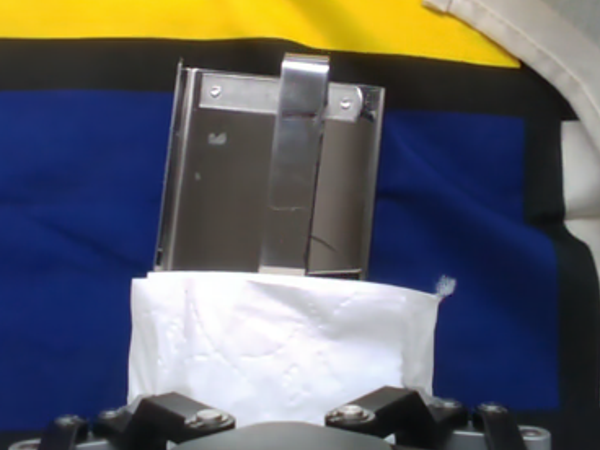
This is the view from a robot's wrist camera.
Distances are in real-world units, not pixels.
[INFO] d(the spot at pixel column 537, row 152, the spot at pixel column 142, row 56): 20.3 centimetres
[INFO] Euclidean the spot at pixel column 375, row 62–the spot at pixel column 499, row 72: 6.4 centimetres
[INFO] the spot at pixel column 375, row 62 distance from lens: 36.9 centimetres
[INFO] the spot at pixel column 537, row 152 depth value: 37.2 centimetres
